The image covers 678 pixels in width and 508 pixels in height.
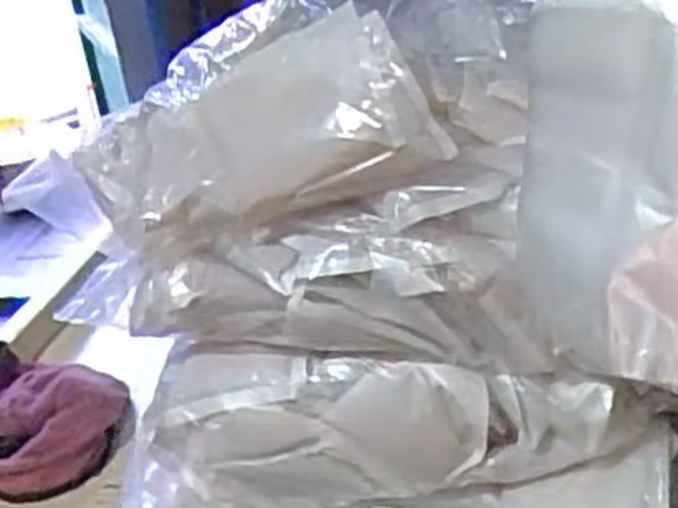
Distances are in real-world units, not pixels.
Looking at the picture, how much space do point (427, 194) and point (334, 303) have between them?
0.267 feet

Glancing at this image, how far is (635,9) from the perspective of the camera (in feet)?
1.220

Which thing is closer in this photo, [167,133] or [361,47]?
[361,47]

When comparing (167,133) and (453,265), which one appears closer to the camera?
(453,265)

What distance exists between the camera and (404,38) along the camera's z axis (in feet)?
1.624

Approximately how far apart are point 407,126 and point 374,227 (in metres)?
0.058

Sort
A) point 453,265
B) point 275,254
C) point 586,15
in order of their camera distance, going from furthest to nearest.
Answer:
point 275,254, point 453,265, point 586,15

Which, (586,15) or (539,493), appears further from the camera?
(539,493)

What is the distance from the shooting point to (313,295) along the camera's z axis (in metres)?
0.517

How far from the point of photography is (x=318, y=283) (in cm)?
51.4

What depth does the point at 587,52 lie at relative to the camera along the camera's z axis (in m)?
0.391

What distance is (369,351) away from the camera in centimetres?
53.0

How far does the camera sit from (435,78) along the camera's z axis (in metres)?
0.480

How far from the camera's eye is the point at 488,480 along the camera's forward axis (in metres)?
0.530

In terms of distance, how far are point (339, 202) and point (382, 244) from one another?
0.032 m

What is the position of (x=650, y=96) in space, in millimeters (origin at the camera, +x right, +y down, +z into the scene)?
(128, -64, 372)

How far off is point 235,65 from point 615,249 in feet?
0.797

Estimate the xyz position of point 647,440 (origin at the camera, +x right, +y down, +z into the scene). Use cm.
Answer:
(17.1, 10.4, 51.8)

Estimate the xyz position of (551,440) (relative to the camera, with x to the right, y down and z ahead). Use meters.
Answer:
(0.118, 0.103, 0.524)

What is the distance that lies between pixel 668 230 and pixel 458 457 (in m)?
0.207

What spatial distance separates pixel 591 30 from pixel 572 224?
90 mm

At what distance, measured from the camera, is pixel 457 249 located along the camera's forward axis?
0.479 m

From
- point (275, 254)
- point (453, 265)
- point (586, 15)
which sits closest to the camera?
point (586, 15)
